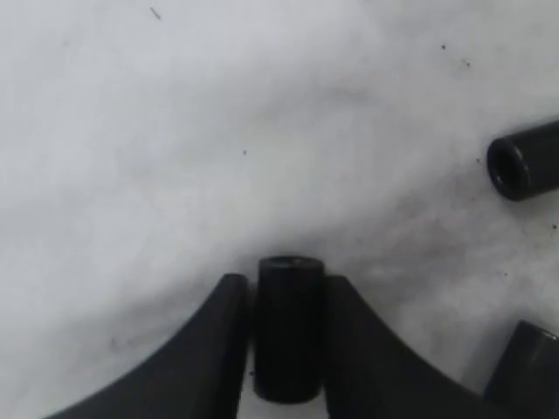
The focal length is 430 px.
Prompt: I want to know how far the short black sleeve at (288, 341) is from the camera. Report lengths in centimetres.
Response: 10.2 centimetres

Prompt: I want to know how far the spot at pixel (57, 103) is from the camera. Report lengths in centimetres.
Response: 11.9 centimetres

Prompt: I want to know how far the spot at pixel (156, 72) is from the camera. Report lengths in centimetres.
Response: 11.9 centimetres

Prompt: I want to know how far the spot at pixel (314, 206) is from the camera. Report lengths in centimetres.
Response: 11.9 centimetres

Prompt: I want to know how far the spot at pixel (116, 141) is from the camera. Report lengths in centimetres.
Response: 11.9 centimetres

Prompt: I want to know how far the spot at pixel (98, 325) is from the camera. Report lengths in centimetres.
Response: 11.7 centimetres

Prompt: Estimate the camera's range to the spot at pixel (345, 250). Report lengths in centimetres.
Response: 11.9 centimetres

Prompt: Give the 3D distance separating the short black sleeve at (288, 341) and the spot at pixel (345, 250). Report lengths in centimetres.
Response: 3.0 centimetres

